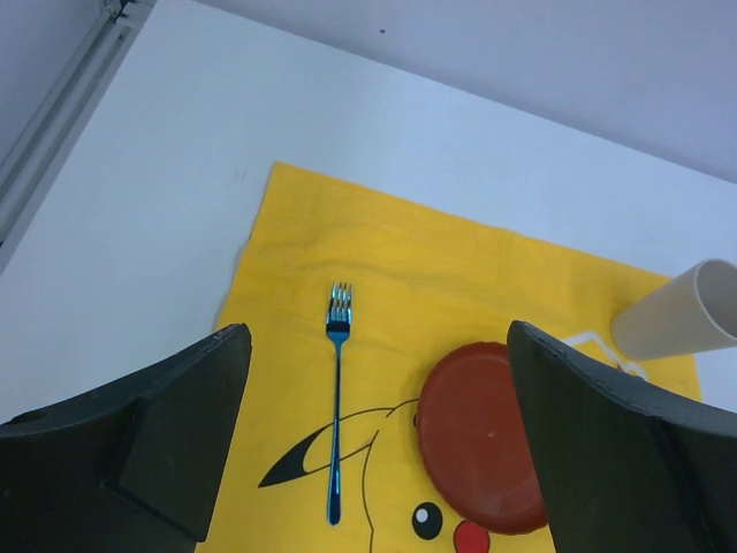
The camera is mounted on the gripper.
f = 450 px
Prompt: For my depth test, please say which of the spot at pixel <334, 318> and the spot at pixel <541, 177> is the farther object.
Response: spot at pixel <541, 177>

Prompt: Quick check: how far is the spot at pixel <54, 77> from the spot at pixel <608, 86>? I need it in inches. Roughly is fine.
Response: 27

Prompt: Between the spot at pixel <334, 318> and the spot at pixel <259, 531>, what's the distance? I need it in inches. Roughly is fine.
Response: 8

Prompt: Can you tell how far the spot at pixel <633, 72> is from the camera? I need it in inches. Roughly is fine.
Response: 23

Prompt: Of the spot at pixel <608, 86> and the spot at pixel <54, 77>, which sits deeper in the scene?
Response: spot at pixel <608, 86>

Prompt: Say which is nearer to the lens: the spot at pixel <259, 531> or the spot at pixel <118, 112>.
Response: spot at pixel <259, 531>

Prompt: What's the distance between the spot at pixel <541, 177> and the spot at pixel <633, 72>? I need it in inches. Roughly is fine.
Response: 7

